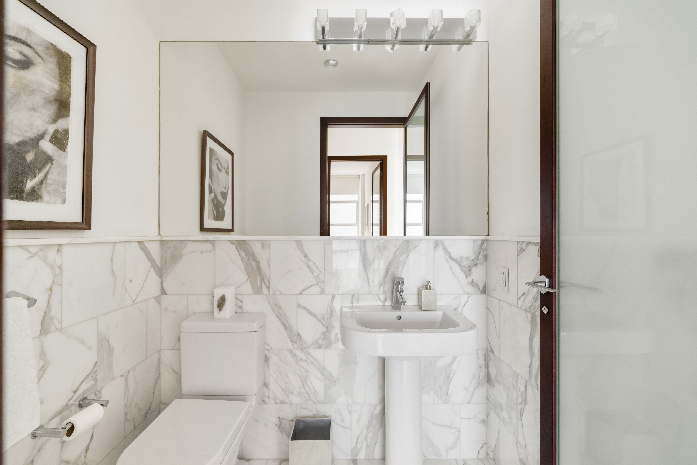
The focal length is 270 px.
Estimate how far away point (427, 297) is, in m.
1.42
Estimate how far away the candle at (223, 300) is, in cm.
143.2
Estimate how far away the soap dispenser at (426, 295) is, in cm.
144.7
